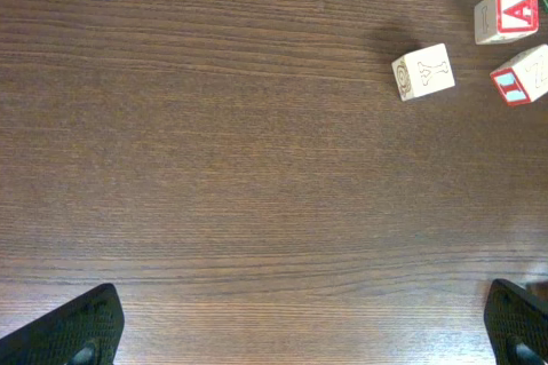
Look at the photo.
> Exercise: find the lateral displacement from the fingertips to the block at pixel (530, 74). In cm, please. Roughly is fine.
16cm right
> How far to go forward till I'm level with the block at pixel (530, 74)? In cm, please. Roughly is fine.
19cm
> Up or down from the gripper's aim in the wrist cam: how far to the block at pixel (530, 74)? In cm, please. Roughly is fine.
2cm up
